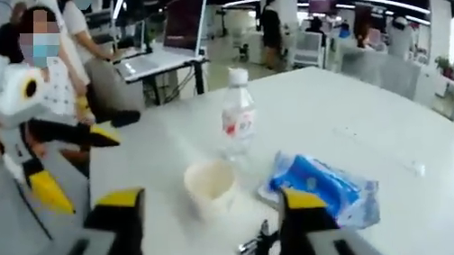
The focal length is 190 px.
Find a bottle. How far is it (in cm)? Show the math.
Pixel: (239, 113)
Edges: (222, 114), (254, 114)
Size in the image = 254 - 222 = 32 px
Real size ~ 5.5 cm
Depth = focal length * real size / size in the image = 190 * 5.5 / 32 = 32.7 cm
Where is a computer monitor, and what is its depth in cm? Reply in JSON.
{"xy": [185, 12], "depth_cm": 64.3}
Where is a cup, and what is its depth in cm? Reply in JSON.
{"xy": [211, 183], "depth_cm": 26.4}
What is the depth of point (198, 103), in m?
0.641
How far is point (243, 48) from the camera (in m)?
4.548
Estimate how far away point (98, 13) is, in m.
3.456
